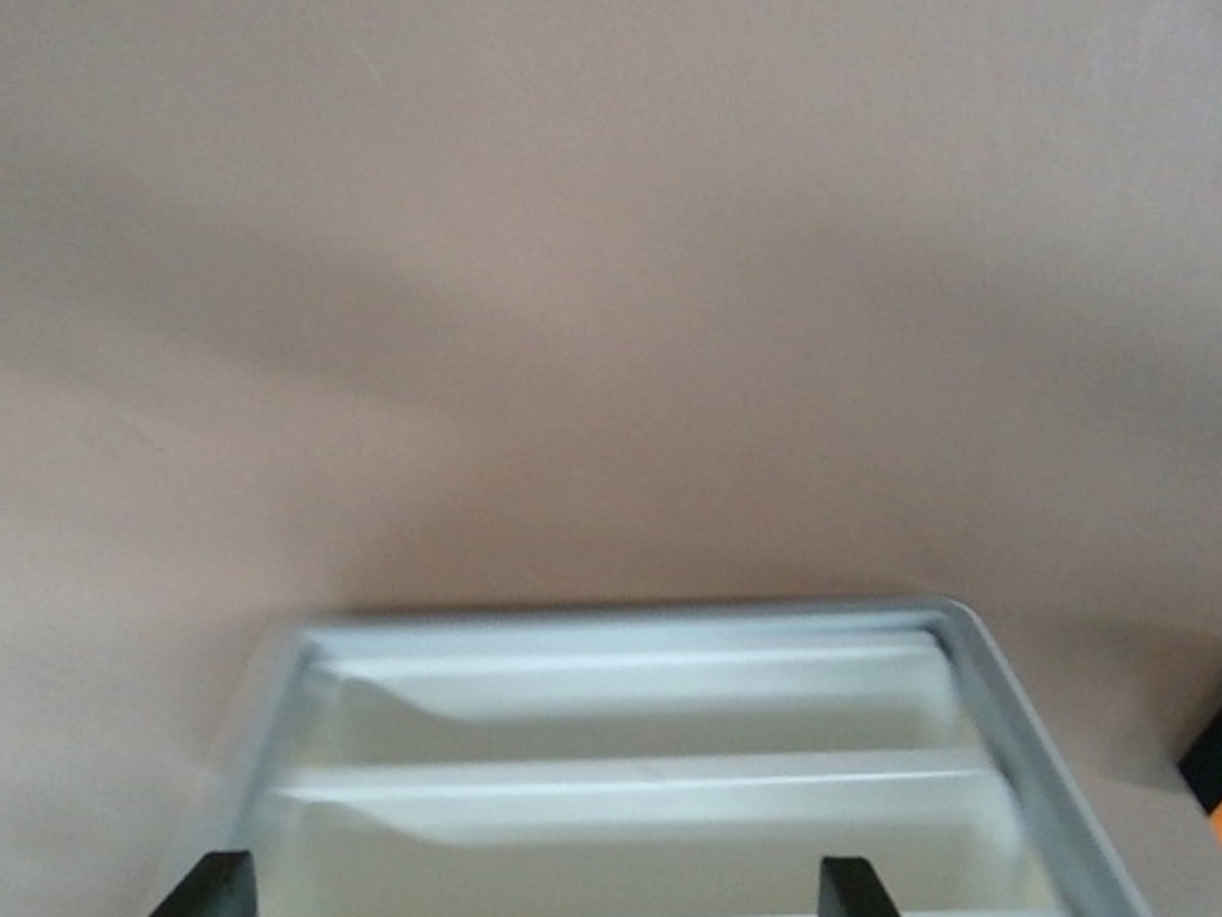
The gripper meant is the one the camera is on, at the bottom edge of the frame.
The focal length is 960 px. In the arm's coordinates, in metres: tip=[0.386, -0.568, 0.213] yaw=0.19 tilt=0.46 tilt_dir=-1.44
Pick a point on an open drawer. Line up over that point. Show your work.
Open drawer: pixel (1031, 760)
Spot straight below the gripper: (583, 402)
Offset right in the picture ~ 0.152 m
Offset up in the picture ~ -0.092 m
Picture right, in the arm's axes = (cos(yaw), sin(yaw)) = (cos(0.19), sin(0.19)) = (0.982, 0.189)
Picture up, in the arm's axes = (-sin(yaw), cos(yaw)) = (-0.189, 0.982)
Move = offset right * picture right + offset up * picture up = 0.152 * (0.982, 0.189) + (-0.092) * (-0.189, 0.982) = (0.167, -0.062) m
Target = tip + move = (0.386, -0.568) + (0.167, -0.062) = (0.553, -0.630) m
Distance to move = sqrt(0.167**2 + (-0.062)**2) = 0.178 m
Already lined up (within 0.02 m)? 0.178 >= 0.02, so no
